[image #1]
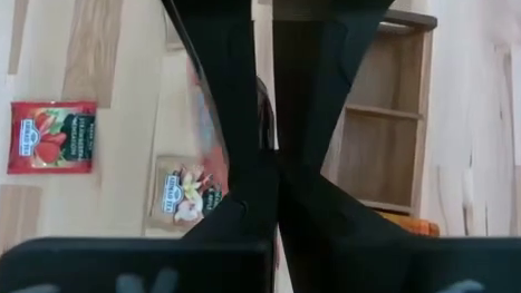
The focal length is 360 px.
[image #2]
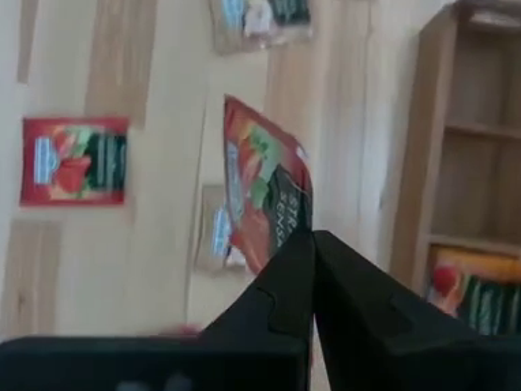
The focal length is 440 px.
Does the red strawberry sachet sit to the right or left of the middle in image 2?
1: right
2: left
2
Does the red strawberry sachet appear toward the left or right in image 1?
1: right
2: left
2
